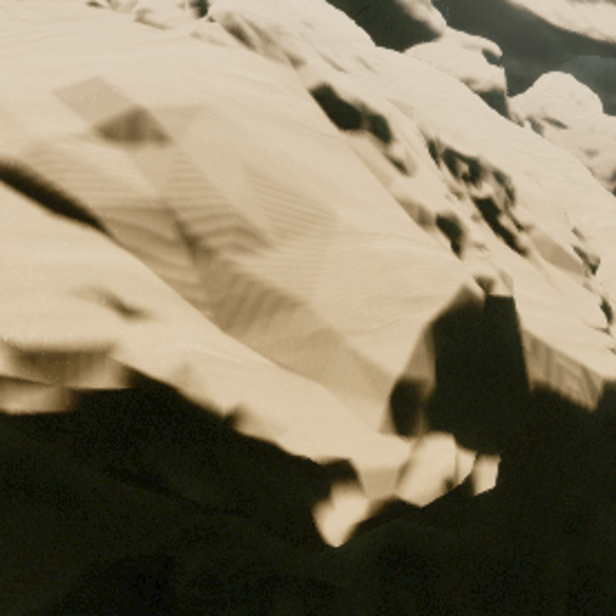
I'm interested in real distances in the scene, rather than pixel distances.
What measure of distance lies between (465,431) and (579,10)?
7031 centimetres

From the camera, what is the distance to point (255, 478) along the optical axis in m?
7.77

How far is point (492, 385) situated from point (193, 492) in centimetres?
545

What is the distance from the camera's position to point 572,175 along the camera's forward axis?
23.4 metres

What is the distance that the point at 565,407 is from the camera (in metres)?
12.1

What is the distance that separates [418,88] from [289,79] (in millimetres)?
11144

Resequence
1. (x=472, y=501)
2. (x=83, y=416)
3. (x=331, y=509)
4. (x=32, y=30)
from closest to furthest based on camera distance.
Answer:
1. (x=83, y=416)
2. (x=331, y=509)
3. (x=472, y=501)
4. (x=32, y=30)

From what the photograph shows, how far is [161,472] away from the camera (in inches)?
297

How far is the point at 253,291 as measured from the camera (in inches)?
352

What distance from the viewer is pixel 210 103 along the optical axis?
9989 mm

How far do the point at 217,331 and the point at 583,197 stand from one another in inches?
641

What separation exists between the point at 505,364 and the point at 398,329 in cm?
289

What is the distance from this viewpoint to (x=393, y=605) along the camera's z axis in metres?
12.5

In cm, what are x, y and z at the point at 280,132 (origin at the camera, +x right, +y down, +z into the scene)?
(-39, -267, 1063)

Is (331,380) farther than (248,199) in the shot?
No

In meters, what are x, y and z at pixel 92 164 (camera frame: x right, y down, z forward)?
(-2.42, -1.71, 8.50)

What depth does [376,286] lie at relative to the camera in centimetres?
980

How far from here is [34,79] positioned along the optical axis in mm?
9046

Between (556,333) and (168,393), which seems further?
(556,333)

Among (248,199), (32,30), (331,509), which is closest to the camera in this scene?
(331,509)

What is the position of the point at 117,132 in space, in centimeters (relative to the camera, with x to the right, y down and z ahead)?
(-228, -219, 893)

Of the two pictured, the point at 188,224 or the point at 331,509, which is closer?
the point at 331,509

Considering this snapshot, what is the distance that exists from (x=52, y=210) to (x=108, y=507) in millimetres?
3319
